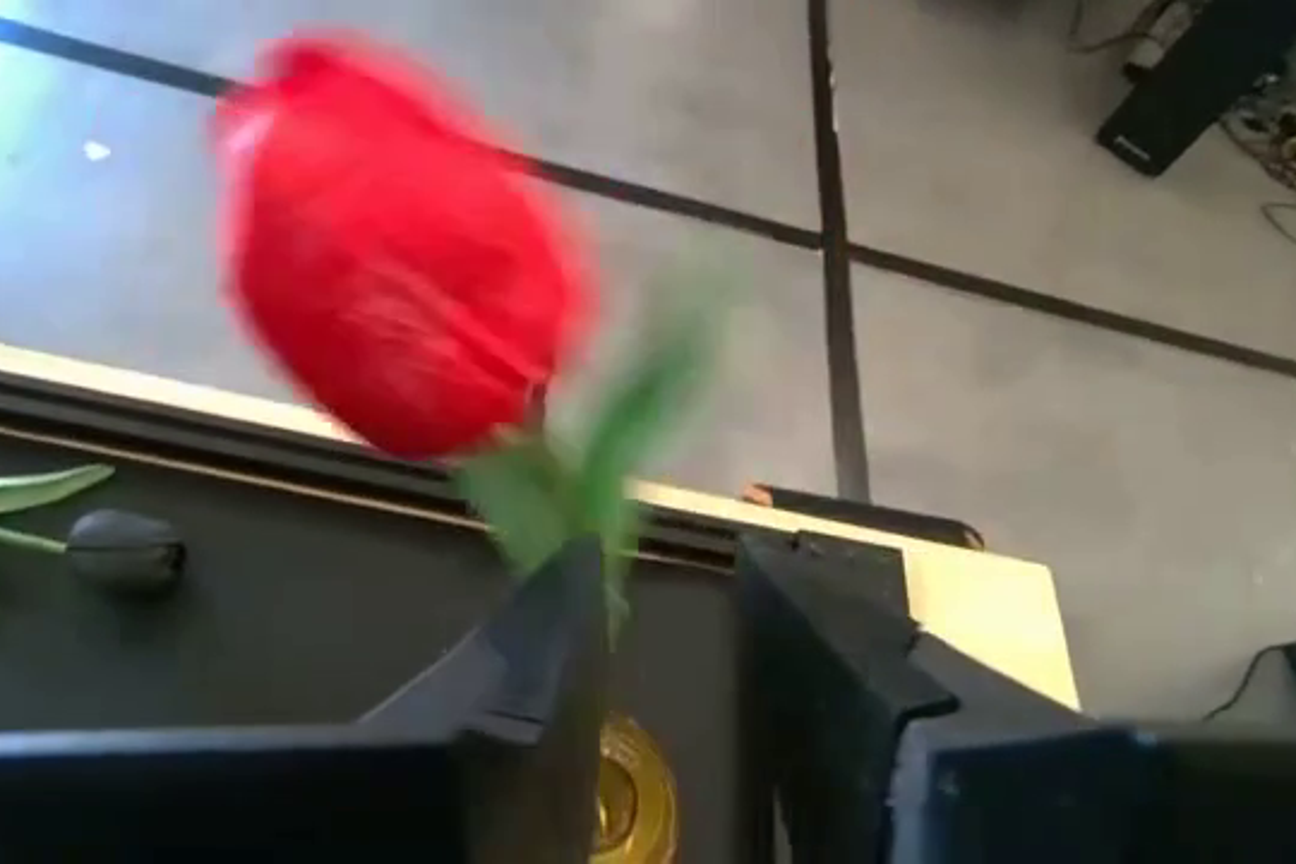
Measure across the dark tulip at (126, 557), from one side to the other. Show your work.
Actual size ≈ 3.4 cm
Edge pixels: (126, 512), (126, 594)
Size in the image = 594 − 512 = 82 px
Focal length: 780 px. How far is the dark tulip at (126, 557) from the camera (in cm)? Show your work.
Distance = focal length × actual size ÷ size in the image = 780 × 3.4 ÷ 82 = 32.3 cm
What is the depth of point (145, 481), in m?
0.363
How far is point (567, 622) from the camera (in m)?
0.076
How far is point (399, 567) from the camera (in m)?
0.372
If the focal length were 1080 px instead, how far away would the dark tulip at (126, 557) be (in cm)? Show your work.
Distance = focal length × actual size ÷ size in the image = 1080 × 3.4 ÷ 82 = 44.8 cm
